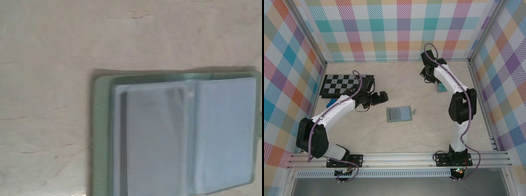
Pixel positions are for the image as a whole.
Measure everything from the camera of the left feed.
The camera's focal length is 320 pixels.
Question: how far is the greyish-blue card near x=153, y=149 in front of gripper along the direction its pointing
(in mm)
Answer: 116 mm

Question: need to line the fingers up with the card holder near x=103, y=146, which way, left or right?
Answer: Left

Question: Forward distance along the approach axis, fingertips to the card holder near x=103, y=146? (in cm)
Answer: 10.6 cm

